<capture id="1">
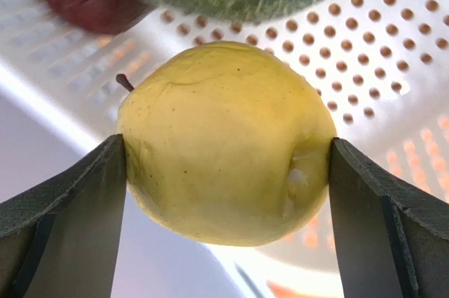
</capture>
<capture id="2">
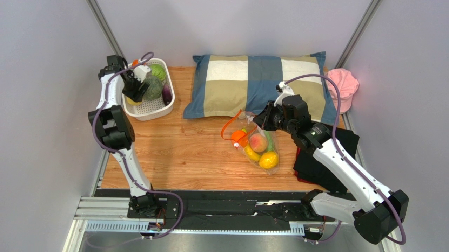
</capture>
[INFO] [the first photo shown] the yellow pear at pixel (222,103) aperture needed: 7.0 centimetres.
